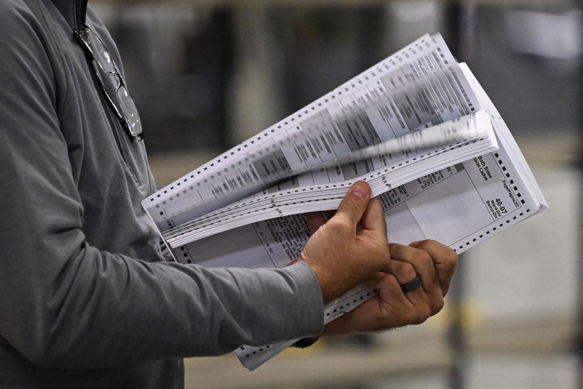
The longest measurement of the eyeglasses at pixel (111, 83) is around 13.0 cm.
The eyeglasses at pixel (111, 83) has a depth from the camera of 88.8 cm.
